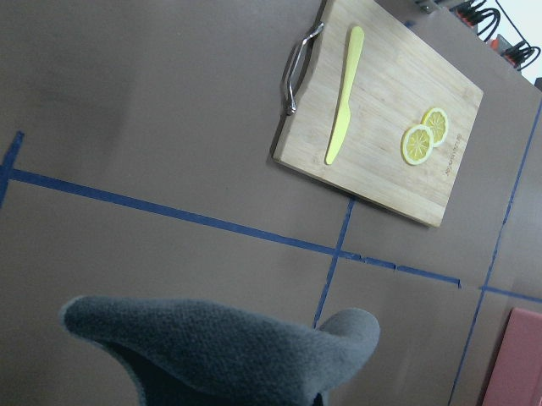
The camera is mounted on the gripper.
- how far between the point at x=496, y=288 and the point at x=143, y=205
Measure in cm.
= 71.1
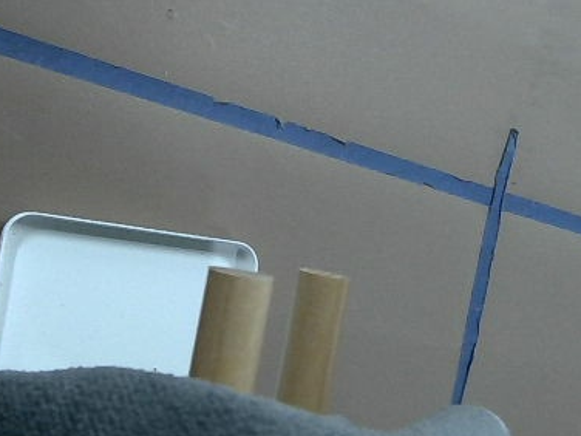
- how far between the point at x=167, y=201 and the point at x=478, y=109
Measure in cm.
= 17.4
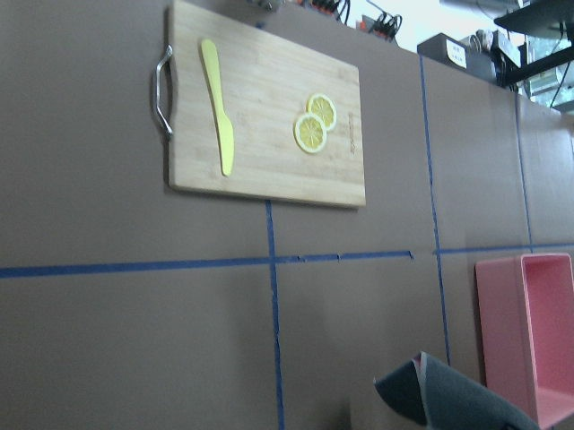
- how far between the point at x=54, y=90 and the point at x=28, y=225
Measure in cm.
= 14.8
